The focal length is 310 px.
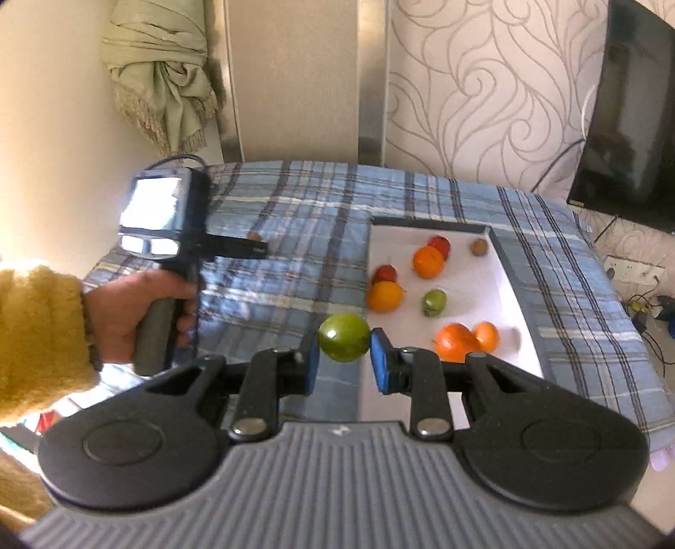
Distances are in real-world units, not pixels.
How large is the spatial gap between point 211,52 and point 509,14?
64.0 cm

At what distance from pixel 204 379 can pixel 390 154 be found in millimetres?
698

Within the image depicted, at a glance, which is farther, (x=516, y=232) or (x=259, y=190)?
(x=259, y=190)

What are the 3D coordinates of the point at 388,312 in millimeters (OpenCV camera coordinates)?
(50, 57, 334)

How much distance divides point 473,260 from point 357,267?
0.160 metres

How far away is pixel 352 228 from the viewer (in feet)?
1.514

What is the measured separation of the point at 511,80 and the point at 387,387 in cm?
69.0

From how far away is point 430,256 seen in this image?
359 mm

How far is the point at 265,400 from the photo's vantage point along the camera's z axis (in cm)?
6.6

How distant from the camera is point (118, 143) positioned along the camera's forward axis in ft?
1.713

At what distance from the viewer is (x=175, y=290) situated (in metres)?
0.239

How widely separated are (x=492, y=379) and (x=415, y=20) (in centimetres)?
66.6

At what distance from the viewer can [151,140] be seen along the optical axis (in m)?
0.579

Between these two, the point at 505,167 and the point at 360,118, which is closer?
the point at 360,118

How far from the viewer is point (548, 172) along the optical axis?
24.45 inches

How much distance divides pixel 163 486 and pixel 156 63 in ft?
2.309

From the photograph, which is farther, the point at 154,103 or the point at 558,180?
the point at 558,180

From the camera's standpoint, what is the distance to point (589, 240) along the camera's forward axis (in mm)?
494

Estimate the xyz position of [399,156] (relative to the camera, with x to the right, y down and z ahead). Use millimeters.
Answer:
(133, -240, 693)

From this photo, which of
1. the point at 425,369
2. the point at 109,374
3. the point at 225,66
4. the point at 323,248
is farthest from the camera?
the point at 225,66

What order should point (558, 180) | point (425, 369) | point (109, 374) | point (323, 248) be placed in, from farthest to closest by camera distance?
point (558, 180), point (323, 248), point (109, 374), point (425, 369)

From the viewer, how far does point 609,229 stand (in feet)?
2.139

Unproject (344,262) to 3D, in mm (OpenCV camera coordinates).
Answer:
(3, 4, 403)
